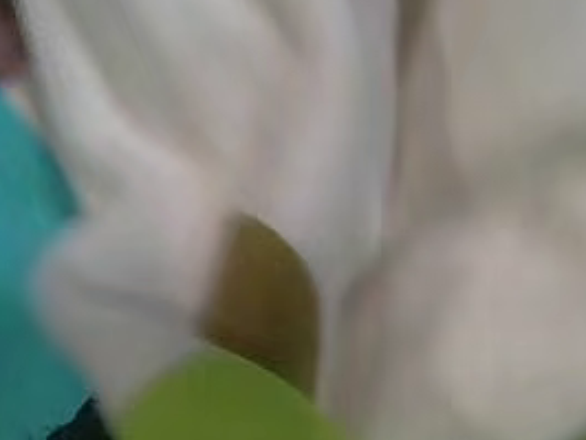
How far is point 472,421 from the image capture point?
0.084 metres

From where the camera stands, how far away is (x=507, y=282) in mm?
84

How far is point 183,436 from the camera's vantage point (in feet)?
0.226

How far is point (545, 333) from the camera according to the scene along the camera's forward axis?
0.270ft

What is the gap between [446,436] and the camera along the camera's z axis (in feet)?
0.276

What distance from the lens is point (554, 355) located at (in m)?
0.082
